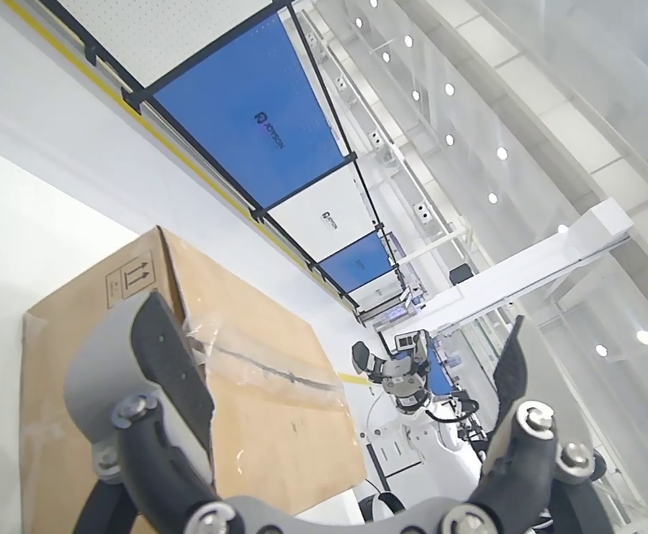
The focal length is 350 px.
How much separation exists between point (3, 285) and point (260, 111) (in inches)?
103.34

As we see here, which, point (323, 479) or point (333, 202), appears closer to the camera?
point (323, 479)

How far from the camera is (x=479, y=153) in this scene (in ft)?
29.006

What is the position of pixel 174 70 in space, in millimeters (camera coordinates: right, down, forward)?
(-916, -1204, 2229)

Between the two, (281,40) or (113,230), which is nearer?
(113,230)

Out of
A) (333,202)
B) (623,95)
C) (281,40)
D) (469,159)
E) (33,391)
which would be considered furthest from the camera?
(469,159)

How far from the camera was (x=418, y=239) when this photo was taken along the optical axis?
867.5 cm

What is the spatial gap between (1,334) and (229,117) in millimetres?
2610

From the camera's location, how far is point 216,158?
9.336 feet

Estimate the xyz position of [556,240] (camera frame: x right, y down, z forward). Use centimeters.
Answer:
(485.7, -57.1, 695.7)

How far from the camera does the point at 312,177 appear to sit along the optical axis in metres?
3.383

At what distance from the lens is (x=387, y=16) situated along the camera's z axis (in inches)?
396.83

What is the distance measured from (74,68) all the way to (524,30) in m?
10.155

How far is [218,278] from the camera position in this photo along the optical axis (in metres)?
0.342

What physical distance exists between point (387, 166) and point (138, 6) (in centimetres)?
780.3

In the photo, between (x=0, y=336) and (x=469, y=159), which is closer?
(x=0, y=336)

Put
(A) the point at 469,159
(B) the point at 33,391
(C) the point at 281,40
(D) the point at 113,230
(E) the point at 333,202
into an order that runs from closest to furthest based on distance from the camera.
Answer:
(B) the point at 33,391
(D) the point at 113,230
(C) the point at 281,40
(E) the point at 333,202
(A) the point at 469,159

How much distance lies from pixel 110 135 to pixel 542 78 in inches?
366.95

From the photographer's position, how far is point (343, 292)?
583.5 cm

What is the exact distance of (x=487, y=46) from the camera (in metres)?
8.388

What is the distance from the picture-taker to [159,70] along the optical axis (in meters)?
2.192

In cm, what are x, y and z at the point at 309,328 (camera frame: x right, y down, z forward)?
(-2.2, 9.6, 53.1)

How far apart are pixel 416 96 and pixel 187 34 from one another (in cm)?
893.8
